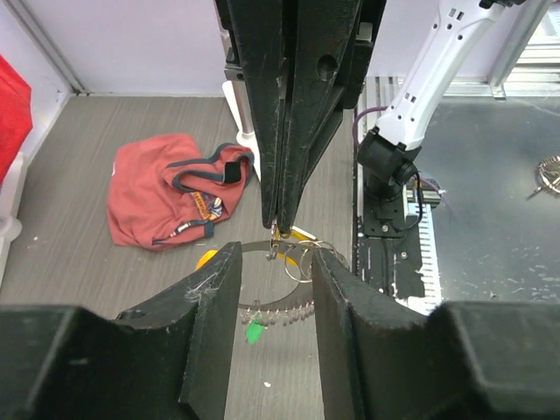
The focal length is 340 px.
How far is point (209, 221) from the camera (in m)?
0.607
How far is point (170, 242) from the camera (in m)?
0.586
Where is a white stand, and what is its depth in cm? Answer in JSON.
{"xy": [12, 185], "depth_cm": 69.1}
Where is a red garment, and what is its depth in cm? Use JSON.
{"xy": [170, 192], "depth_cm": 62.8}
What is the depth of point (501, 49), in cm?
68.2
